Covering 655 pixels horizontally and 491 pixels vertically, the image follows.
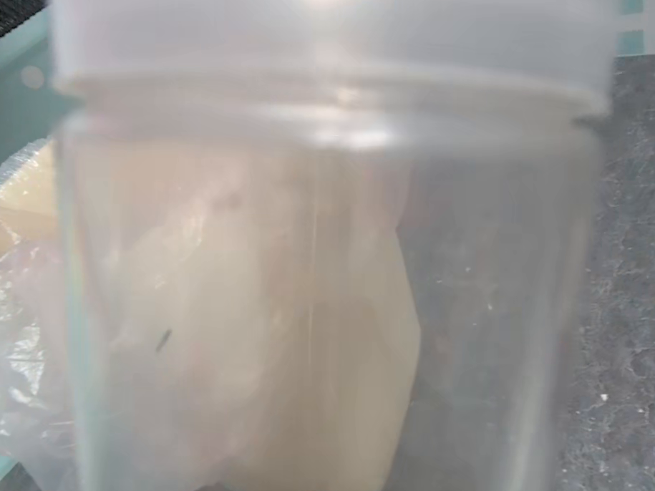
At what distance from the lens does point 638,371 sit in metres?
0.336

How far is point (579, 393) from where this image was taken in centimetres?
33.9

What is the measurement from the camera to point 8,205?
0.282 meters

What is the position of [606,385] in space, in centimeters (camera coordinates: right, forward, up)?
(18.8, 33.6, -8.9)

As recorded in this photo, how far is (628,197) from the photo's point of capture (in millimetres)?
443

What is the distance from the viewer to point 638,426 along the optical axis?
1.022 ft

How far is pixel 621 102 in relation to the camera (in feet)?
1.765

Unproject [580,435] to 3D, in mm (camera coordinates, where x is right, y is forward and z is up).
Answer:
(163, 320, -116)

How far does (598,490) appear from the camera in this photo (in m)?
0.295

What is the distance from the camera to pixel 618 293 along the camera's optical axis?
0.382m

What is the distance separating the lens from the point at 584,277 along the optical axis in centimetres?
40.1
